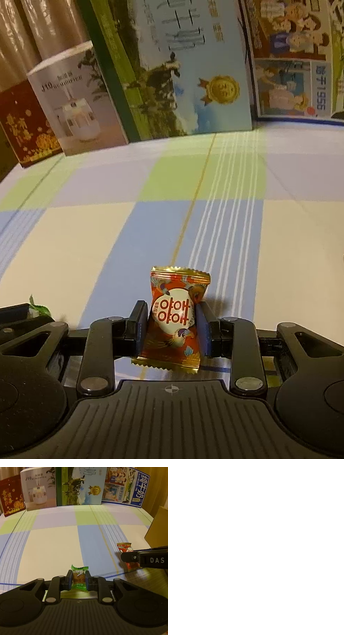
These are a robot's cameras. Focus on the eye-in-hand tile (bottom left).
Query: How far away does the checked tablecloth seen at <51, 544> sit from the point where this was shot, in mm? Tell me briefly.
Result: 227 mm or so.
Query: Please report the distance between the lens and the green-wrapped candy seen at <79, 577>. (Unit: mm) Answer in a sentence.
Result: It's 135 mm away.
Query: Which has the larger distance to the camera, the point at <148, 502> or the point at <2, 555>? Answer in a sentence.
Result: The farther one is the point at <148, 502>.
Query: How far off is the checked tablecloth seen at <51, 544> from the point at <44, 542>, in mm? Tell me briefly.
Result: ~19 mm
Query: Which is further off, the point at <125, 482> or the point at <17, 540>? Answer in a sentence.
Result: The farther one is the point at <125, 482>.
Query: Tell me how far into the scene the point at <54, 585> sits, measured from the camera. (Unit: mm) Tell me briefly.
Result: 80 mm from the camera.
Query: farther from camera: the point at <44, 542> or the point at <123, 553>? Answer in a sentence.
Result: The point at <44, 542> is farther.
